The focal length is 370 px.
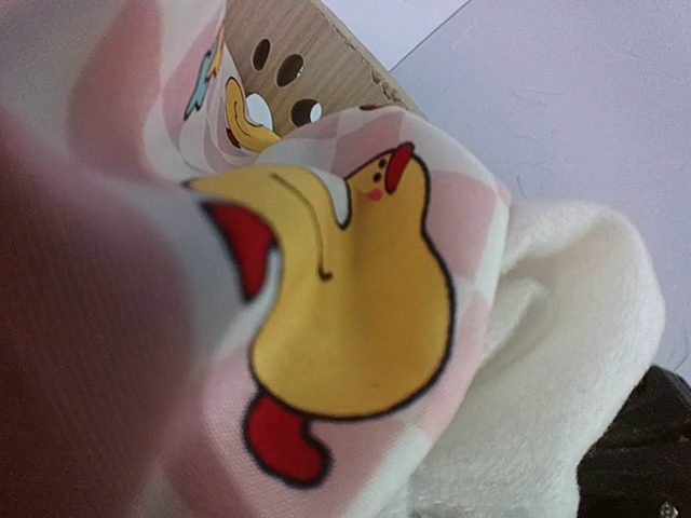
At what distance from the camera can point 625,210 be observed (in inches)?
14.50

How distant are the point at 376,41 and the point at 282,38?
0.467 m

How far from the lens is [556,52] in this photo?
0.406m

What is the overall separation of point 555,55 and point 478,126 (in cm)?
16.4

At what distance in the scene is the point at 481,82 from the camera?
48.6 centimetres

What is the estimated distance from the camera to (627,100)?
0.351m

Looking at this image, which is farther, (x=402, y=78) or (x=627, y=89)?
(x=402, y=78)

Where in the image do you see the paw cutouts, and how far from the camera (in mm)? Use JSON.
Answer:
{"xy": [286, 67], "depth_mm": 123}

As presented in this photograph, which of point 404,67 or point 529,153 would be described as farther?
point 404,67

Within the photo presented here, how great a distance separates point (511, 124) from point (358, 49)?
44.2cm

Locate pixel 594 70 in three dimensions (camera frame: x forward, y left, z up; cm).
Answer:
(37.5, -35.1, 24.9)

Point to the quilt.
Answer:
(335, 291)

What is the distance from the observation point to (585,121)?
1.291 feet

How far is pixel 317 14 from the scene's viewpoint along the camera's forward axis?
11.3cm

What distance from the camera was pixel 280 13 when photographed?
0.392ft

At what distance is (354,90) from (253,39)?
5.2 cm

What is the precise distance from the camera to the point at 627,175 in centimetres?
36.3

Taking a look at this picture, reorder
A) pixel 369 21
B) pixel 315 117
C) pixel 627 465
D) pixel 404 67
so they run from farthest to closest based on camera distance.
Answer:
1. pixel 404 67
2. pixel 369 21
3. pixel 315 117
4. pixel 627 465

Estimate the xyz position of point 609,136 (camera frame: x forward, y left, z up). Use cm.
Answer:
(37.5, -35.7, 15.3)
